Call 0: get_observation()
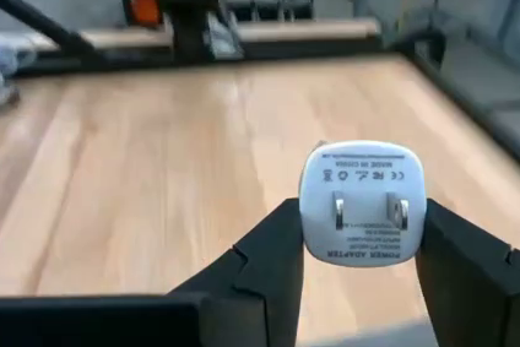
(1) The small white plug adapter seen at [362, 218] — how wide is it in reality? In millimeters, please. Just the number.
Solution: 30
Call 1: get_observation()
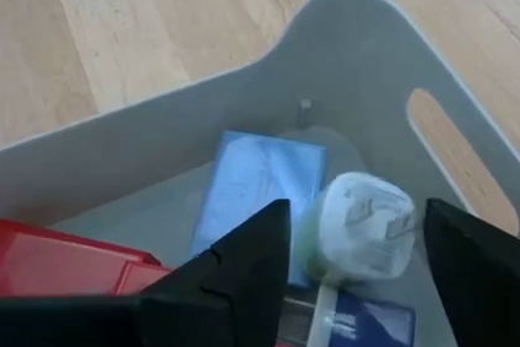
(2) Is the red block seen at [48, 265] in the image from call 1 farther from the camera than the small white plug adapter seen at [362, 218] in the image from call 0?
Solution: yep
